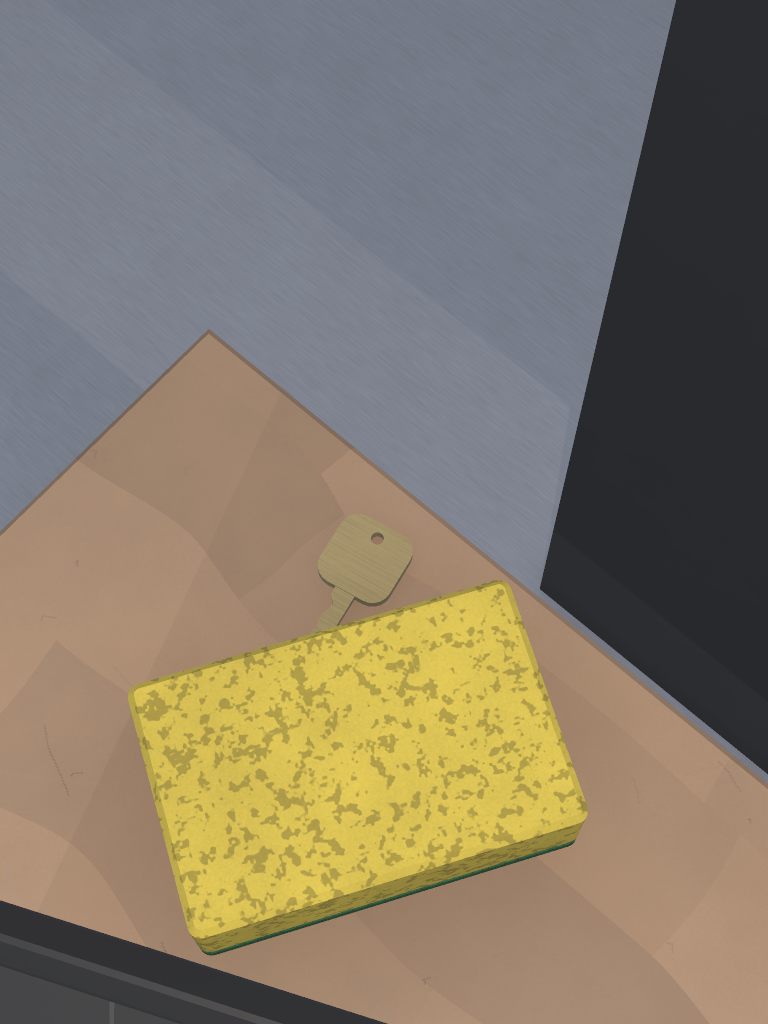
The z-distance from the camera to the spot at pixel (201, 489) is 57cm.
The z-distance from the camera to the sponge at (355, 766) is 50cm.
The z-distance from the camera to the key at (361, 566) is 56cm.
